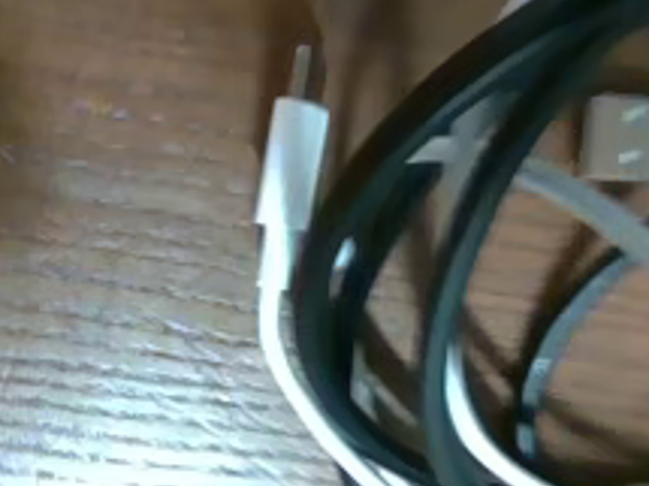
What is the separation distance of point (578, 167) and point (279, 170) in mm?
45

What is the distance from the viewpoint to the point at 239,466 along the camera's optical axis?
0.151 meters

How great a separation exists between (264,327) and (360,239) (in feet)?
0.065

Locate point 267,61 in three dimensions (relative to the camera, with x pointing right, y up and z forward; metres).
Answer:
(-0.008, 0.025, 0.137)

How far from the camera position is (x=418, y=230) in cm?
14.5

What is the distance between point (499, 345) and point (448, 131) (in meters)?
0.036

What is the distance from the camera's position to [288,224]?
0.142 m

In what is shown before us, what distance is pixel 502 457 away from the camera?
0.154 metres

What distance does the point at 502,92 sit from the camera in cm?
13.7

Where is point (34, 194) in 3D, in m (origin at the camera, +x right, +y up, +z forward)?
(-0.040, 0.006, 0.136)

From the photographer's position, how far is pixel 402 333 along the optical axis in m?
0.150

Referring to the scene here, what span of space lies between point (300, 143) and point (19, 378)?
0.174ft

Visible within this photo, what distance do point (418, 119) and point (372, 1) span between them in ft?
0.058

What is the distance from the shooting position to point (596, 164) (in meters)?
0.148

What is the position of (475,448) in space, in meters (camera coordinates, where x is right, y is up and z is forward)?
(0.024, -0.032, 0.152)

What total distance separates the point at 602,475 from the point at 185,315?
0.246 feet

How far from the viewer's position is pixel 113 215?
0.138 m

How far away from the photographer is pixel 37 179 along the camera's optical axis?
0.445ft
